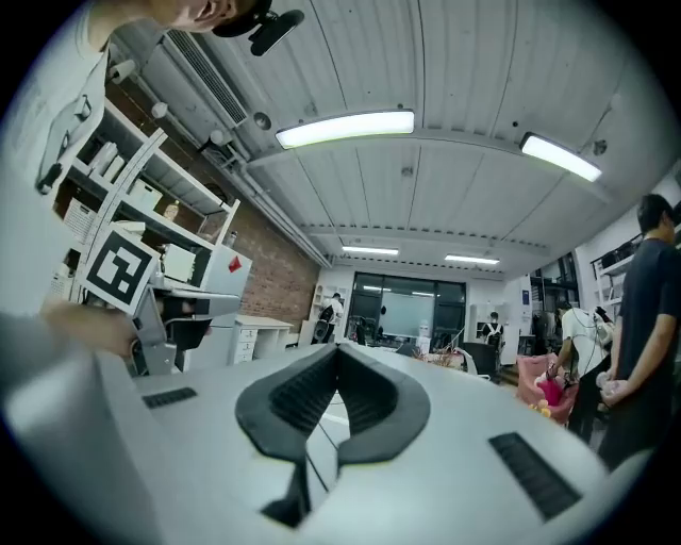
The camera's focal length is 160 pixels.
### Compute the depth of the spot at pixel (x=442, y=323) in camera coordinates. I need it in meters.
3.94

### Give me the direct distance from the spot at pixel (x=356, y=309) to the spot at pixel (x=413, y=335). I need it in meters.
1.80

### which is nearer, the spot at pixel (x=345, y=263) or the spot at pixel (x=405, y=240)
spot at pixel (x=405, y=240)

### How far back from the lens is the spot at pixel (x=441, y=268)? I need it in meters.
4.25

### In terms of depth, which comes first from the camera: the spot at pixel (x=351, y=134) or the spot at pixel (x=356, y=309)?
spot at pixel (x=351, y=134)

